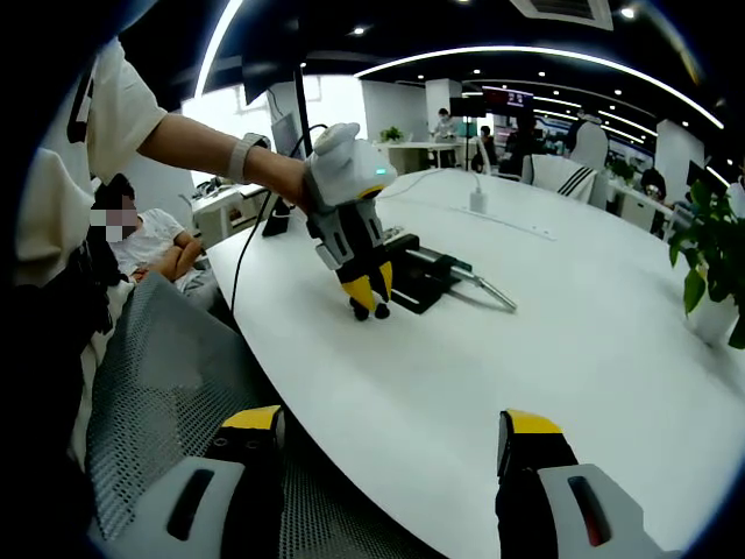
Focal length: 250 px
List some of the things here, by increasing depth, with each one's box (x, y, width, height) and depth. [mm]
gray wristwatch: [227, 133, 44, 51], 205 mm
computer monitor: [271, 113, 34, 48], 801 mm
white desk: [191, 184, 73, 55], 1614 mm
computer monitor: [449, 97, 38, 21], 2784 mm
white desk: [375, 142, 86, 33], 3781 mm
green potted plant: [381, 126, 23, 16], 3798 mm

